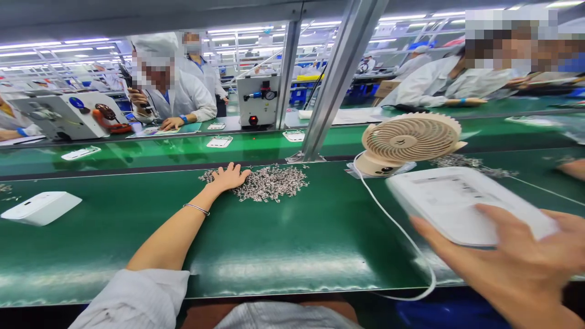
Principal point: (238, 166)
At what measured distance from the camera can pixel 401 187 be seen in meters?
0.229

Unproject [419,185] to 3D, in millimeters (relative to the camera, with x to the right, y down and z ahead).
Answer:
(275, 38, 223)

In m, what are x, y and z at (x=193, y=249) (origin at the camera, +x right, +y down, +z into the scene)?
(-0.084, 0.203, 0.270)

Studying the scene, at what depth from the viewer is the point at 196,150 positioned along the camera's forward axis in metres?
1.252

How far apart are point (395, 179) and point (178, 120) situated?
0.975 metres

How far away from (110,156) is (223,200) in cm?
94.1

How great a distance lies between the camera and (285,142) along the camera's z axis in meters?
0.791

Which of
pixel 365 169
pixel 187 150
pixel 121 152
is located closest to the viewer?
pixel 365 169

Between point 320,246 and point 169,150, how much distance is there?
105.8 cm

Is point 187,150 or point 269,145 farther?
point 187,150

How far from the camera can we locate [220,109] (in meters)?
2.701

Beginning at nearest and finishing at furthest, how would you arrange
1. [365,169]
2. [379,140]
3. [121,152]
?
[379,140] < [365,169] < [121,152]

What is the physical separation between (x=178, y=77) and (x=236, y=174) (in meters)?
0.868

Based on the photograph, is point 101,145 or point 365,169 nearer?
point 365,169

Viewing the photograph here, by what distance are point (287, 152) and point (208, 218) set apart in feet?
2.236

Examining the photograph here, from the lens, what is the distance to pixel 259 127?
76.5 centimetres

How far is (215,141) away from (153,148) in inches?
23.78

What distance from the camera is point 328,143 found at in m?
0.758

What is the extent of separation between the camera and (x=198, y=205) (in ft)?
0.944

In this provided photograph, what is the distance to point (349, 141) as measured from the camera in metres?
0.746

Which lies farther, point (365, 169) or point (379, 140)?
point (365, 169)

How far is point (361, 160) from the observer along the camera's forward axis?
15.82 inches

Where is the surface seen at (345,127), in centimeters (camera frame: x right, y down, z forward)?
(53.1, -25.9, 72.9)
